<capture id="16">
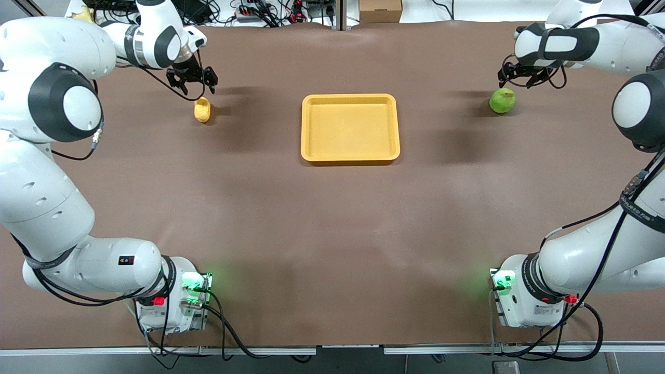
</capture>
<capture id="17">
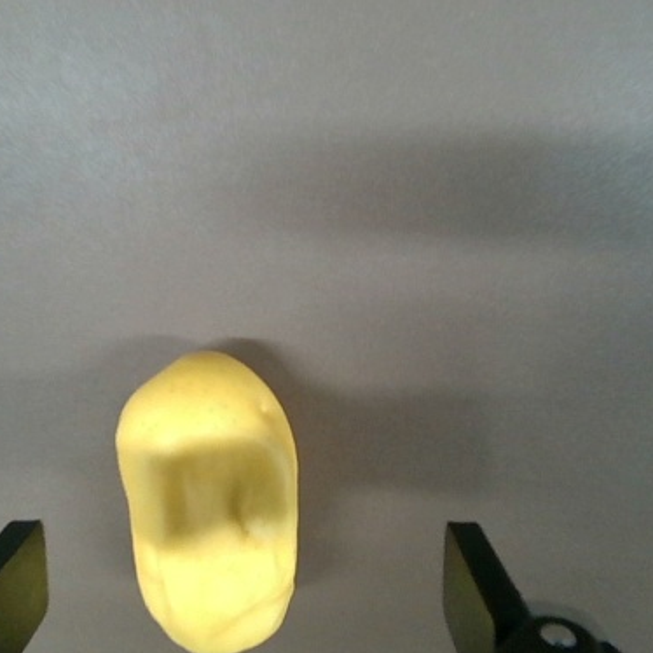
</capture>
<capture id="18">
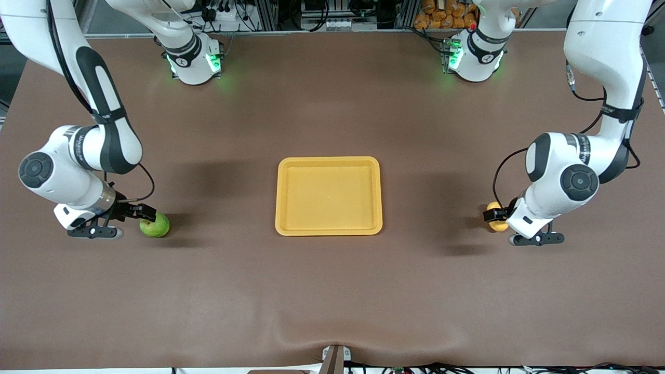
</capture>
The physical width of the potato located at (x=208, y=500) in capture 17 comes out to 48 mm.
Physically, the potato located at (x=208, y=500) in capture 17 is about 86 mm in length.
